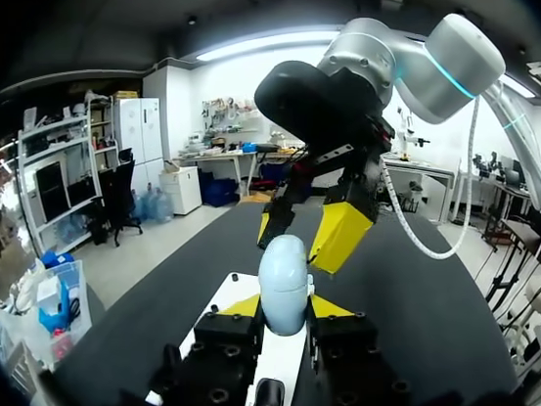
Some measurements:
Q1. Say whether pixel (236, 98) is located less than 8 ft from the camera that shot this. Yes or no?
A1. no

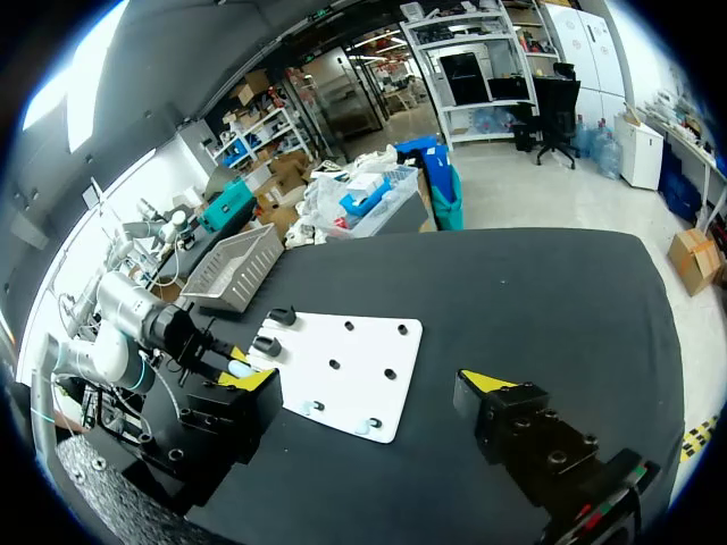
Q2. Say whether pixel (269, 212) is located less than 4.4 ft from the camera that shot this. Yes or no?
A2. no

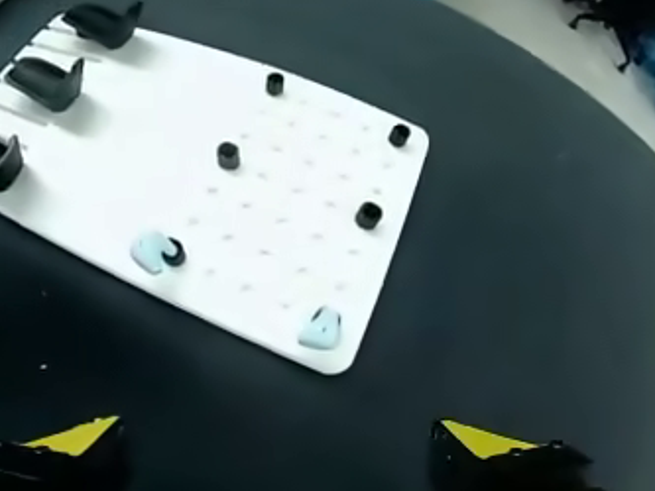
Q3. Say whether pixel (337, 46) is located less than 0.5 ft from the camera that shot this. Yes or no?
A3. no

